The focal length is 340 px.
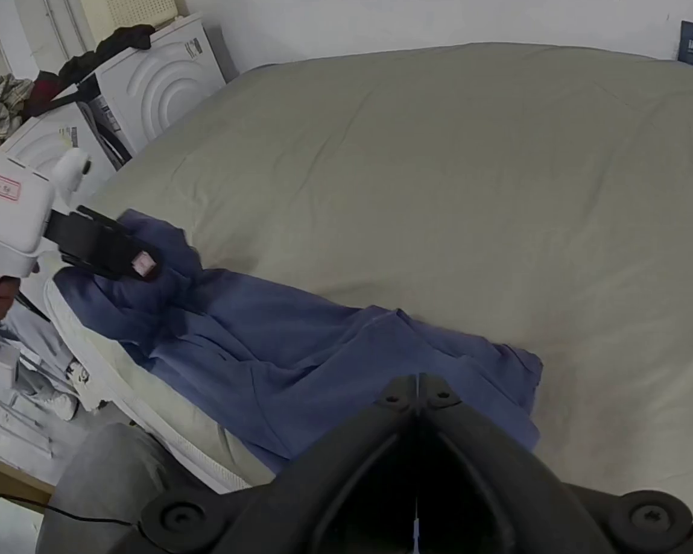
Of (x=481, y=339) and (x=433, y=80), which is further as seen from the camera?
(x=433, y=80)

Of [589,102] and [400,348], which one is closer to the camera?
[400,348]

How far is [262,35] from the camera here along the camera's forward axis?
122.3 centimetres

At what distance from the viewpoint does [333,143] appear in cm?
58.5

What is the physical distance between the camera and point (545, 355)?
0.843 ft

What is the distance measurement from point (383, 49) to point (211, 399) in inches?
47.71

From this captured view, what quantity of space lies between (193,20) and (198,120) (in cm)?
61.9

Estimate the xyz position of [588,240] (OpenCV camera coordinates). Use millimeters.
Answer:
(257, -33, 303)

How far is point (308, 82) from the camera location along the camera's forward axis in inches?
35.19

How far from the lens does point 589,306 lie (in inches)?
10.38

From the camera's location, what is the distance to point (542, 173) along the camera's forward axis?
38.4 cm

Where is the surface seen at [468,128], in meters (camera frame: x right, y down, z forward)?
(0.196, -0.244, 0.499)

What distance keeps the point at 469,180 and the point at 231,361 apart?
0.361 m

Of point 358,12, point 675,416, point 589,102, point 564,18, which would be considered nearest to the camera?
point 675,416

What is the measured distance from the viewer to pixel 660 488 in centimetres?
15.2

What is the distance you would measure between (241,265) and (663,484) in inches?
20.13

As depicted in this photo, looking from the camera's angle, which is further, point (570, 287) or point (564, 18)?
point (564, 18)

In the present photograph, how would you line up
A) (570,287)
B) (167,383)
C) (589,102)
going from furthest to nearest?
1. (589,102)
2. (167,383)
3. (570,287)

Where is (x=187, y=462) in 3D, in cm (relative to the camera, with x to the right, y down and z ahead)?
(-20.1, 22.6, 36.0)

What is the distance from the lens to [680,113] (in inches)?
14.16

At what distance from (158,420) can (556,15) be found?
1.307m

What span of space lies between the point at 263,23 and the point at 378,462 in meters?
1.601

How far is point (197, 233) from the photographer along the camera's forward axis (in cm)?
54.2
